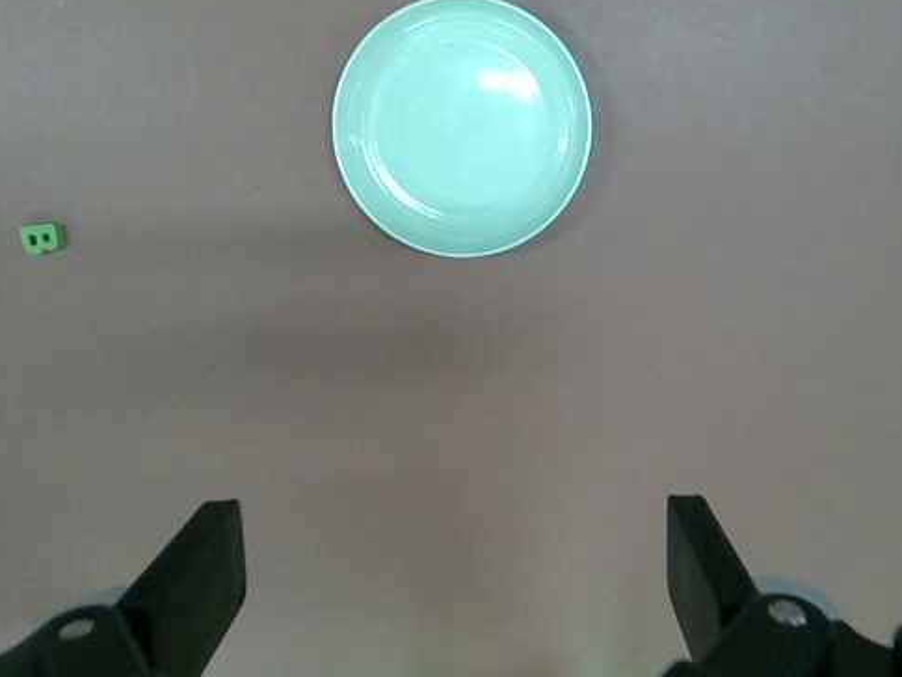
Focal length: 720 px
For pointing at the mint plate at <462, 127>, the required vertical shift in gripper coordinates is up.
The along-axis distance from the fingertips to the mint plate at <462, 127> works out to 42.1 cm.
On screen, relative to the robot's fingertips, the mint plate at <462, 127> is higher.
